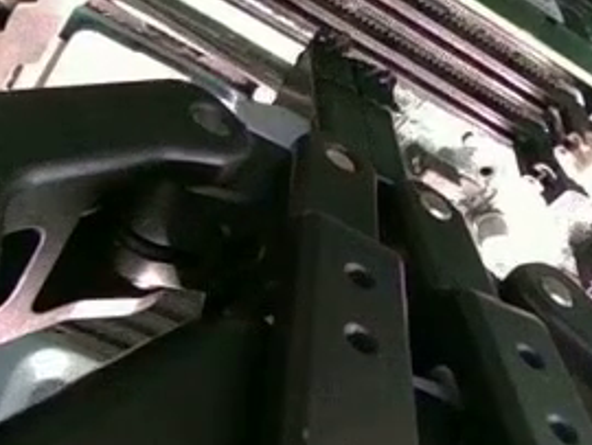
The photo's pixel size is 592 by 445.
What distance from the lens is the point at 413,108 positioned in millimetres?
195

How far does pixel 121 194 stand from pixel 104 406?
0.038 metres

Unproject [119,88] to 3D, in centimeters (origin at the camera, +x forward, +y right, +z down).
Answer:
(10.8, -2.2, -1.7)

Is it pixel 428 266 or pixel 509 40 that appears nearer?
pixel 428 266

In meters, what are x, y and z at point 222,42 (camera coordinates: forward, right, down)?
(0.181, -0.016, -0.038)

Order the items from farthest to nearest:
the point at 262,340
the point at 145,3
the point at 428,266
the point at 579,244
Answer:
1. the point at 579,244
2. the point at 145,3
3. the point at 428,266
4. the point at 262,340

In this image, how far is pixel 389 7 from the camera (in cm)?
17.3

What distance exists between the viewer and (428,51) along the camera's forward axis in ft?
0.604

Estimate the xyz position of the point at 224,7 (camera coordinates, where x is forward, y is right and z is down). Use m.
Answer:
(0.176, -0.015, -0.044)

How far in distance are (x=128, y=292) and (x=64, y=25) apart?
8.9 centimetres

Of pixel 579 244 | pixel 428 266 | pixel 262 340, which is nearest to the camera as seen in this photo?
pixel 262 340

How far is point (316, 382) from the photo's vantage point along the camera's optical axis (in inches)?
2.93

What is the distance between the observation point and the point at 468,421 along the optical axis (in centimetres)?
8.8

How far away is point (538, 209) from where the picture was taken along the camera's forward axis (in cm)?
21.4

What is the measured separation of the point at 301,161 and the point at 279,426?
0.051 m

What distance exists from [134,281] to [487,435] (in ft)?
0.153

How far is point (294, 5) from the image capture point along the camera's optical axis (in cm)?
17.4

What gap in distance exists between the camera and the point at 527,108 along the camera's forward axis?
19.1 cm

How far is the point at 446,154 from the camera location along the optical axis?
0.668 feet

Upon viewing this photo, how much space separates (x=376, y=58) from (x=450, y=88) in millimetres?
17

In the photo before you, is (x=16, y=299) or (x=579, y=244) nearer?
(x=16, y=299)
